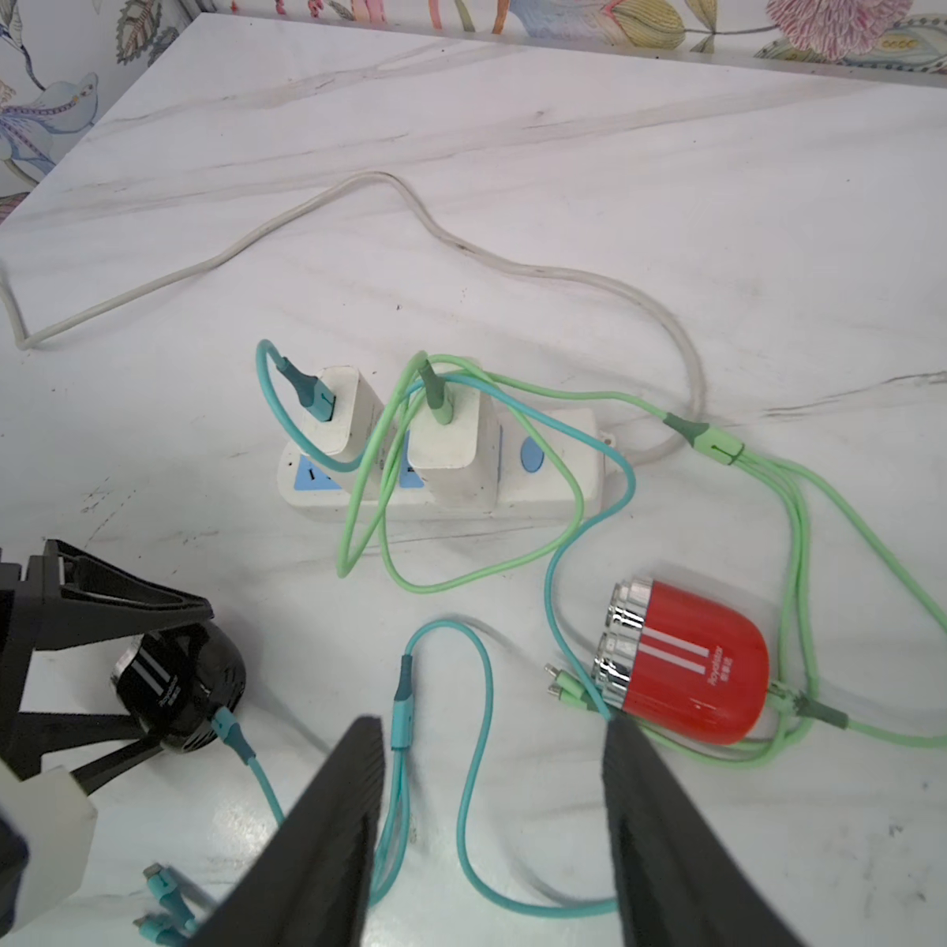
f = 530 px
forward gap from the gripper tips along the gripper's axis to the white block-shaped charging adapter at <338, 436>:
15.9 cm.
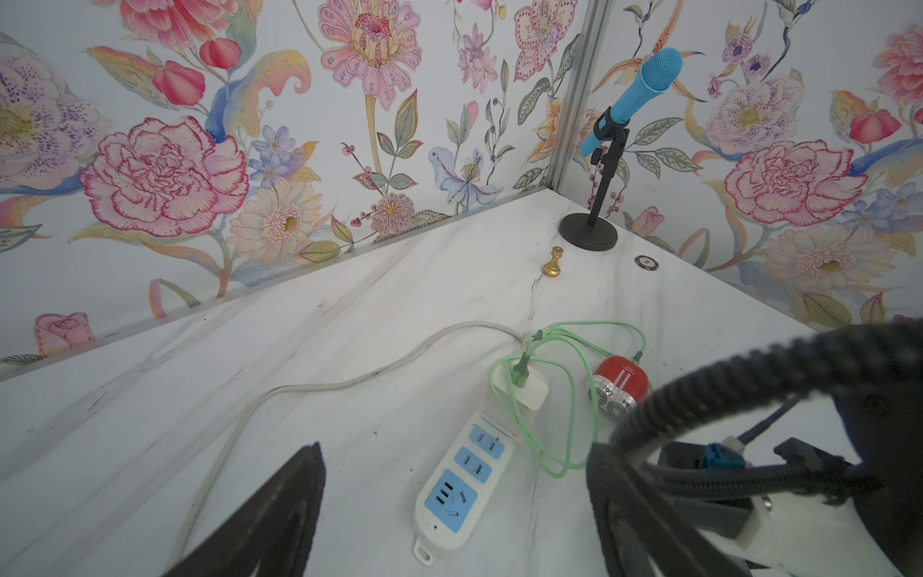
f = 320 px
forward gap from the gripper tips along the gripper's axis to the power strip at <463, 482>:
11.4 cm.
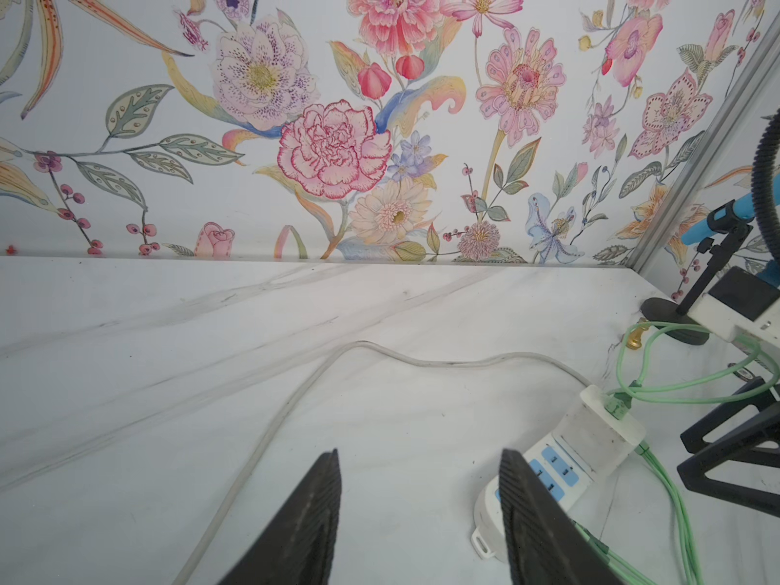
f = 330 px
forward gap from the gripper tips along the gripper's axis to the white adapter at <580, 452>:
14.0 cm.
